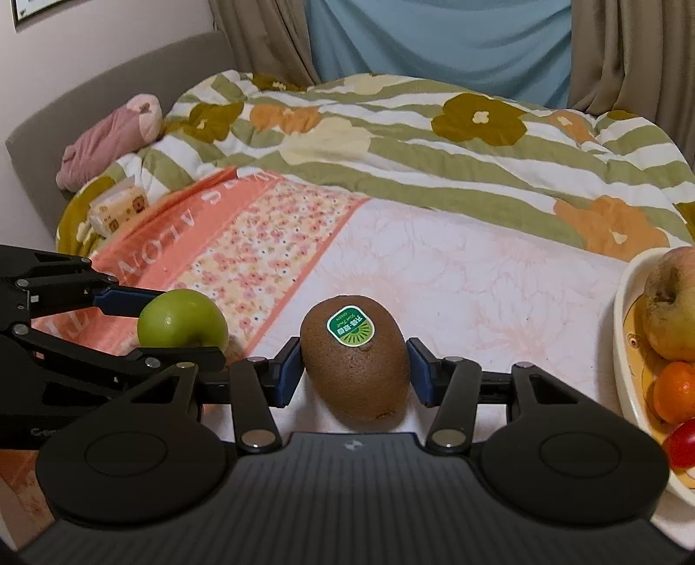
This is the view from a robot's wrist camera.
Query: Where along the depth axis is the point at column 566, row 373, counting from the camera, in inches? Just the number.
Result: 6.1
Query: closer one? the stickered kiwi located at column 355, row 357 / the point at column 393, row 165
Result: stickered kiwi located at column 355, row 357
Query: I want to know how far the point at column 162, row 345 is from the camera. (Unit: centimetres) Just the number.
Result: 14.5
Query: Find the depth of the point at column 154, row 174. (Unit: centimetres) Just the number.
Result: 74.4
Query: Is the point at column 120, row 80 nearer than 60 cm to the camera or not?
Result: Nope.
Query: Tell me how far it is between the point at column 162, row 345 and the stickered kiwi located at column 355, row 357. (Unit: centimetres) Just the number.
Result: 10.3
